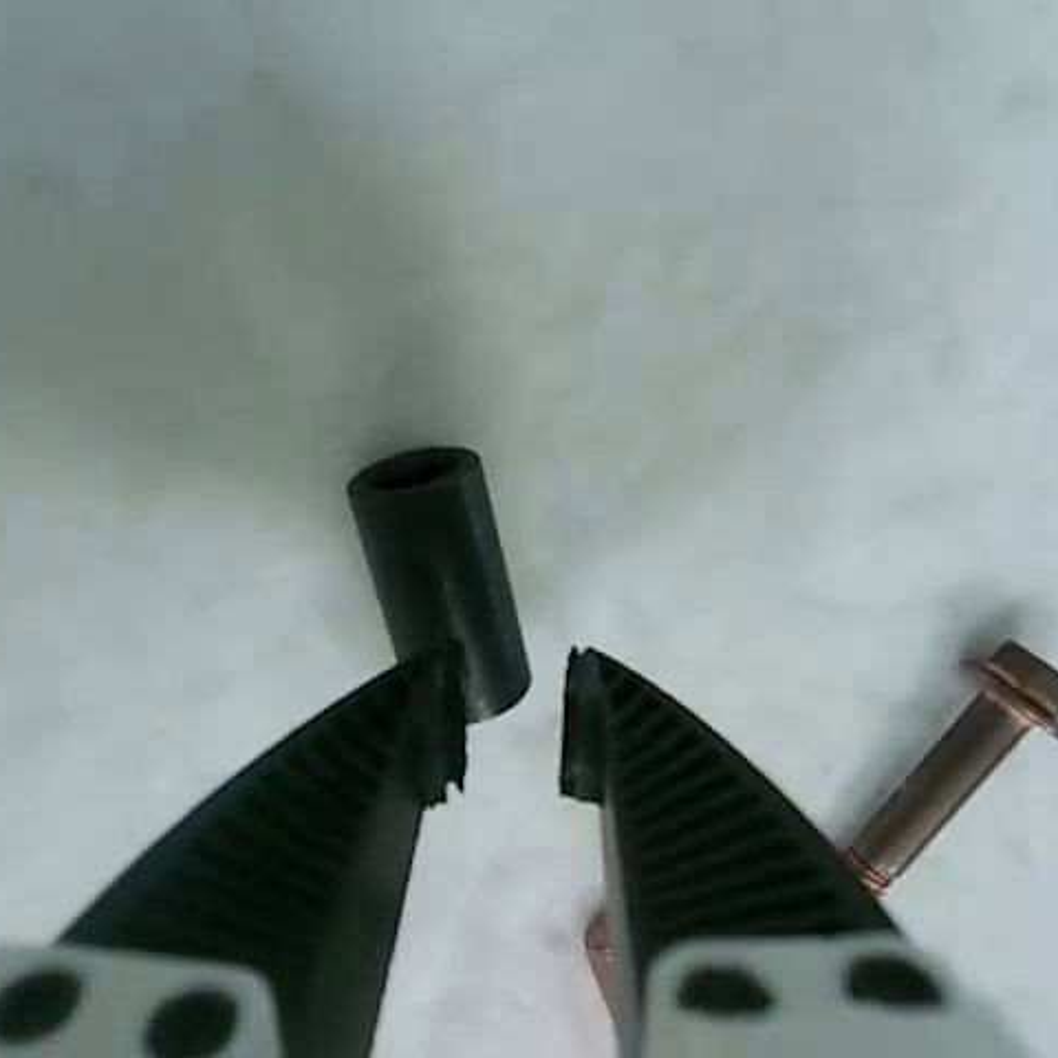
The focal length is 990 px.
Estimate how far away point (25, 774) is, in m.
0.130
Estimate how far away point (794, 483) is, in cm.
16.4
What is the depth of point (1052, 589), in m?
0.193
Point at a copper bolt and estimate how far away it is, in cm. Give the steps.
Location: (953, 761)
Edges: (849, 839), (1055, 670)
Apparent size = √((1055 - 849)² + (839 - 670)²) = 266 px
True size ≈ 4.9 cm
Distance = focal length · true size / apparent size = 990 · 4.9 / 266 = 18.2 cm
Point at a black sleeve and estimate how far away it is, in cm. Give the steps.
Location: (439, 563)
Edges: (406, 453), (485, 720)
Apparent size = √((485 - 406)² + (720 - 453)²) = 278 px
True size ≈ 3.8 cm
Distance = focal length · true size / apparent size = 990 · 3.8 / 278 = 13.5 cm
